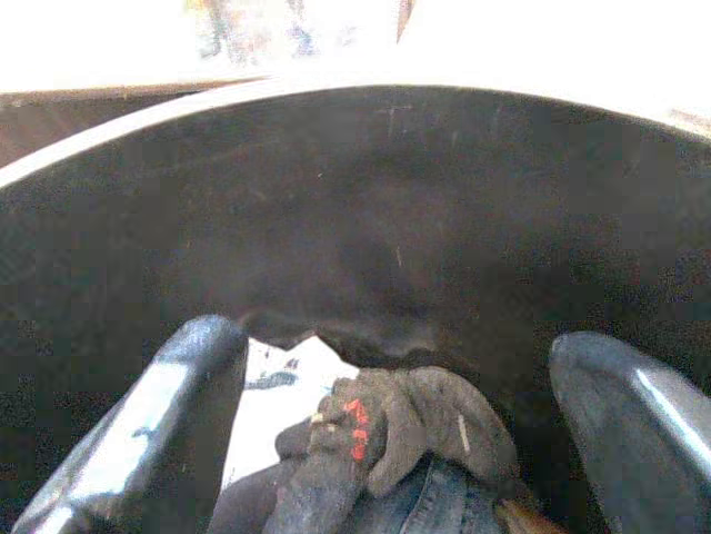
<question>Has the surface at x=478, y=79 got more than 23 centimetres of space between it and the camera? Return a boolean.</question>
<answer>false</answer>
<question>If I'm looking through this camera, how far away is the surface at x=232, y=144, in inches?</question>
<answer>Around 6.4 inches.</answer>
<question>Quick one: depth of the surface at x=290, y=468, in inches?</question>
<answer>Maybe 7.5 inches.</answer>
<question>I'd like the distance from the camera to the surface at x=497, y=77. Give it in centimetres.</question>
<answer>The surface at x=497, y=77 sits about 12.9 centimetres away.</answer>
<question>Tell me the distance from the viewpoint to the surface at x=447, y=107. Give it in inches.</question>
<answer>Approximately 5.5 inches.</answer>
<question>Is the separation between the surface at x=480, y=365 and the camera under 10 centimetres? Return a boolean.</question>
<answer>false</answer>
